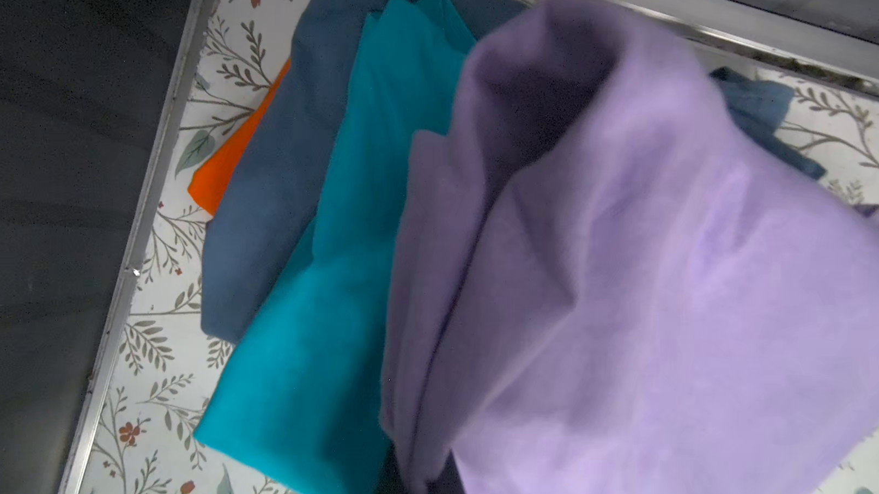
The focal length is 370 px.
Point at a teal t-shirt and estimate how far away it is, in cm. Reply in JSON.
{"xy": [293, 407], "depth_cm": 14.5}
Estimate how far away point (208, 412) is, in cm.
14.8
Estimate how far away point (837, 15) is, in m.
0.228
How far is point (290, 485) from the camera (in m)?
0.150
